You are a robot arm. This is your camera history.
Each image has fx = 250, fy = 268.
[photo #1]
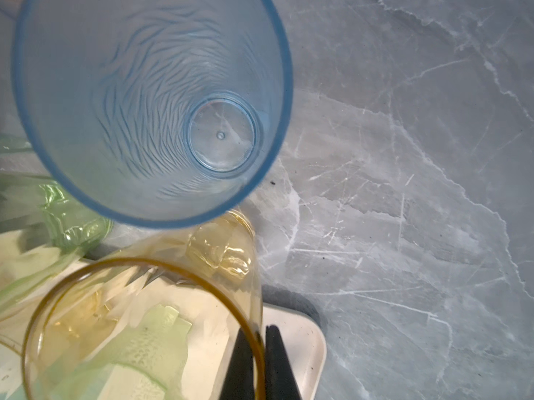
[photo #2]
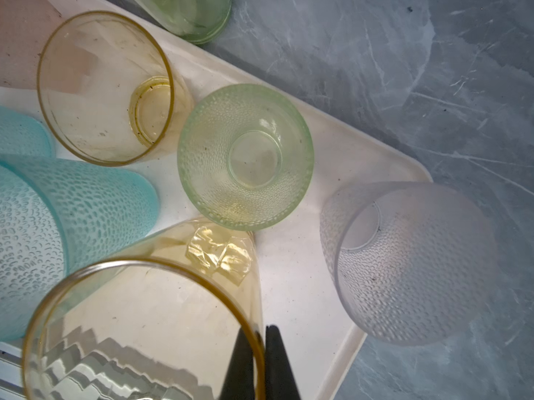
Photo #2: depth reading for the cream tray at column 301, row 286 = 224 millimetres
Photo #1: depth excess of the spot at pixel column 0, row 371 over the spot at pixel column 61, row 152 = 102 millimetres
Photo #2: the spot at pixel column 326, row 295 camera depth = 225 millimetres
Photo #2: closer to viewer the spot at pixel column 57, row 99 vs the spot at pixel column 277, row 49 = the spot at pixel column 57, row 99
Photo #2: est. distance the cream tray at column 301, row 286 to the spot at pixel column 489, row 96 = 217 millimetres
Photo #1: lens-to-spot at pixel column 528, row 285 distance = 239 millimetres
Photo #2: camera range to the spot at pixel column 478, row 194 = 214 millimetres
